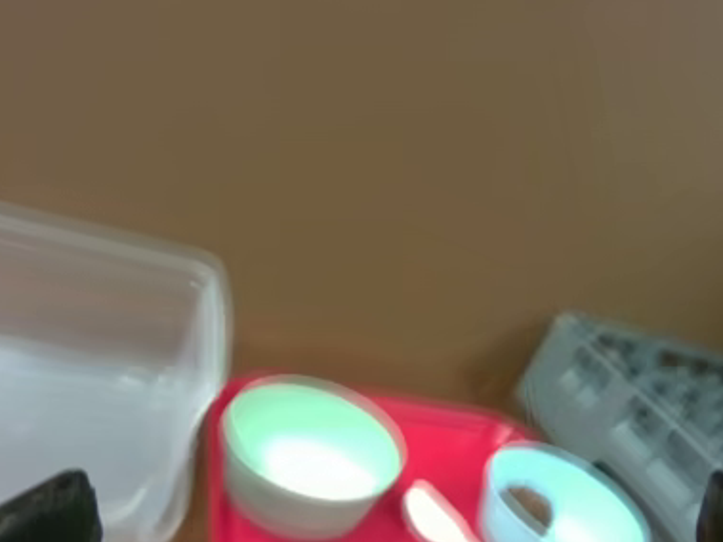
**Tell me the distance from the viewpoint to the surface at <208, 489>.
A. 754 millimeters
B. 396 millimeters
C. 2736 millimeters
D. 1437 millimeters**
B

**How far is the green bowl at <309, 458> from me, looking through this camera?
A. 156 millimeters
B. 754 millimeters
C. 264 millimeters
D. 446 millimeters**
D

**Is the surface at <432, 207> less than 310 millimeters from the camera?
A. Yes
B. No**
B

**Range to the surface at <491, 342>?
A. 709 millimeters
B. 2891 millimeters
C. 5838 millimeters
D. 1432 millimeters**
A

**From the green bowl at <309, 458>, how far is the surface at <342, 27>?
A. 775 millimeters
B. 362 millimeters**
B

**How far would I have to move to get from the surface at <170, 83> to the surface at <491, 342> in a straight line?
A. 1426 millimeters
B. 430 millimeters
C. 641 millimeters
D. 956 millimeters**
B

